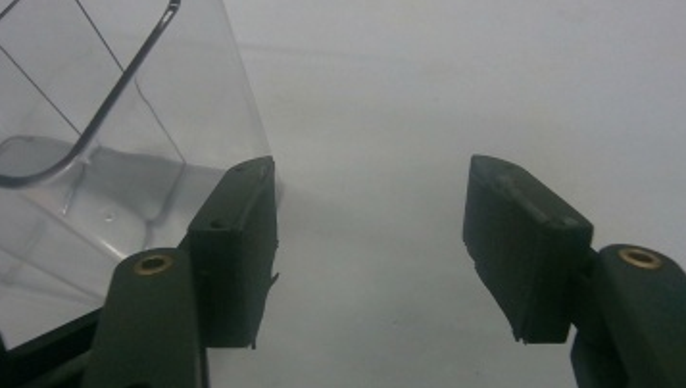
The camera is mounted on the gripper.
Of the point at (125, 287) and the point at (469, 312), which lies nearer to the camera? Return JSON.
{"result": "point at (125, 287)"}
Identify the one closer to the camera: the point at (633, 277) or the point at (285, 56). Return JSON.
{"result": "point at (633, 277)"}
Using depth, how far is the point at (125, 287) from the point at (502, 154) (millimeters)? Return JSON.
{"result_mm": 139}
Is it more than 400 mm from the camera to the point at (391, 110)? Return JSON.
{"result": false}
